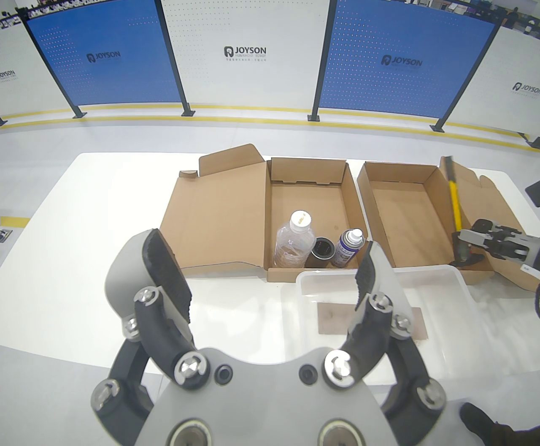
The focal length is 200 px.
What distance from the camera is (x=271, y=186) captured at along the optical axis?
1.888ft

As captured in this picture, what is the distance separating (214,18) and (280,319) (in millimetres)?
2436

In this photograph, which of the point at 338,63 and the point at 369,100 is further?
the point at 369,100

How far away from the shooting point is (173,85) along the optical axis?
83.73 inches

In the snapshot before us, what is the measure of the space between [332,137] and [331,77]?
22.44 inches

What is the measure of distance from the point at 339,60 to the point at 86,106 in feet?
9.947

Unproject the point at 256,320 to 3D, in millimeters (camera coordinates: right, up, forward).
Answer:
(-19, -172, 392)

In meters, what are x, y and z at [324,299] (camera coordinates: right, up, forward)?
(0.119, -0.137, 0.412)

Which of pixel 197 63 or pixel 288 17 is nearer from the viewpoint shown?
pixel 288 17

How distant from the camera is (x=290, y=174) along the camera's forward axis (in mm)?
561

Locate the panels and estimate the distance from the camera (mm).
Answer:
[371, 63], 1828 mm

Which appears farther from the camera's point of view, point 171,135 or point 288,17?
point 171,135

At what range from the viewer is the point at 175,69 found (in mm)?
1996

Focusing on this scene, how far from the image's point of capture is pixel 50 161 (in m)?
1.944

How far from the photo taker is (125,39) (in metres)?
1.770

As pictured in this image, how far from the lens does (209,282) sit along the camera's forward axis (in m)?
0.432

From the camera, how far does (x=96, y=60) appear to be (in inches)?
75.39

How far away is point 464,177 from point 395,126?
2.114 m
